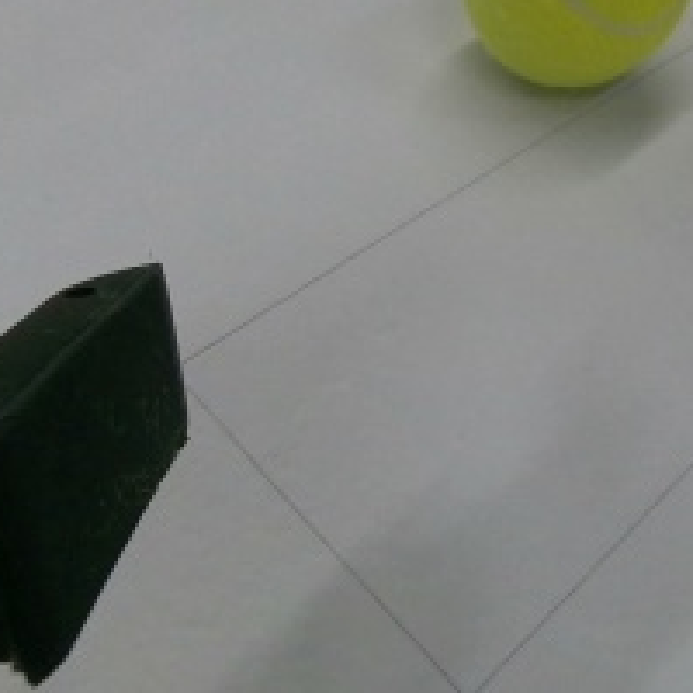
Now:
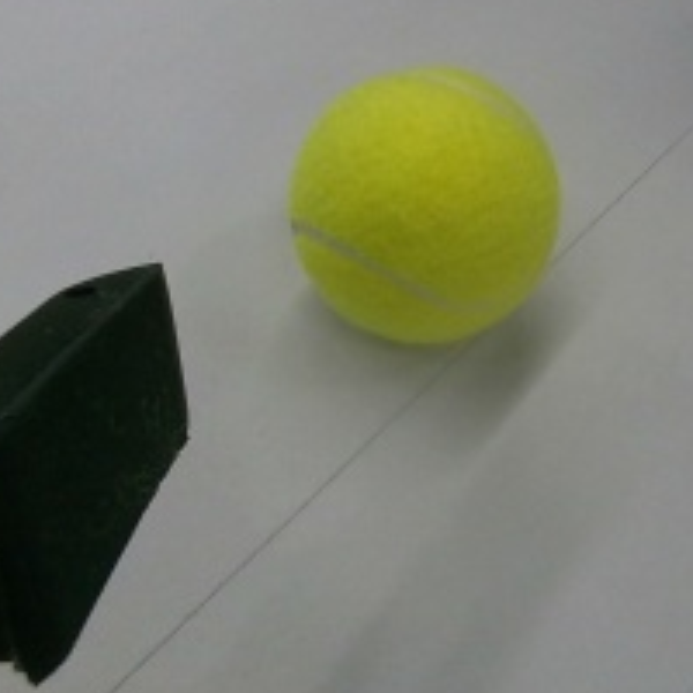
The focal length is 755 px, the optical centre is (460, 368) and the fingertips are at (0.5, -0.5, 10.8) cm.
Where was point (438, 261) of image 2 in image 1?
out of view
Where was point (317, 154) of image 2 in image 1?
out of view
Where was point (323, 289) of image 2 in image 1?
[485, 32]
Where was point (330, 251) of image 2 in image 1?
out of view
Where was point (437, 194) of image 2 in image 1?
out of view
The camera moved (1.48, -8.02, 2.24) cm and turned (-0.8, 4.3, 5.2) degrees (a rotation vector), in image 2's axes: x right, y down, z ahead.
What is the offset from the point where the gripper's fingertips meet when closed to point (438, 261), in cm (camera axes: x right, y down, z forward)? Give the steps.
Match in image 1: out of view, so can't triangulate
Estimated depth ≈ 16.2 cm
Right of the camera = (x − centre x) × depth / focal length = (438 − 460) × 16.2 / 755 = -0.5 cm
Down from the camera = (y − centre y) × depth / focal length = (261 − 368) × 16.2 / 755 = -2.3 cm
From the fingertips = (right, down, depth) − fingertips = (-0.5, -2.3, 16.2) − (0.5, -0.5, 10.8) = (-1.0, -1.8, 5.4) cm
Would the fingertips close on that exact spot? no
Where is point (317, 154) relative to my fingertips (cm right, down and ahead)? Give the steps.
Match in image 1: out of view, so can't triangulate
Estimated depth ≈ 16.7 cm
Right of the camera = (x − centre x) × depth / focal length = (317 − 460) × 16.7 / 755 = -3.2 cm
Down from the camera = (y − centre y) × depth / focal length = (154 − 368) × 16.7 / 755 = -4.7 cm
From the fingertips = (right, down, depth) − fingertips = (-3.2, -4.7, 16.7) − (0.5, -0.5, 10.8) = (-3.7, -4.2, 5.9) cm
Would the fingertips close on that exact spot? no
